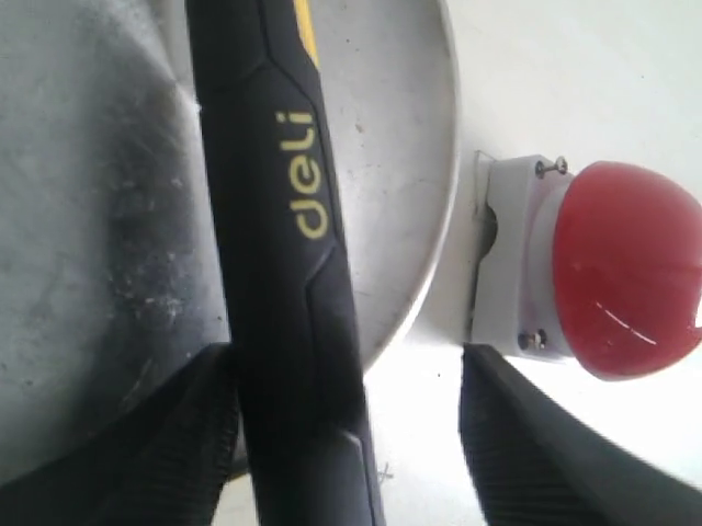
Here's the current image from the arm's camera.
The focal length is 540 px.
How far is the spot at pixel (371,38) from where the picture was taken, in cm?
18.5 centimeters
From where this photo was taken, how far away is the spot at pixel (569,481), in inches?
2.7 inches
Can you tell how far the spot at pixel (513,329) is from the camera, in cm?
21.0 centimeters
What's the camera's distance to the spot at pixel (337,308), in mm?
107 millimeters
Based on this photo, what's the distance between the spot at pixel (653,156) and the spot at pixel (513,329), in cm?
22.6 centimeters
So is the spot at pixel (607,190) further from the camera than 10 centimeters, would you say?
yes
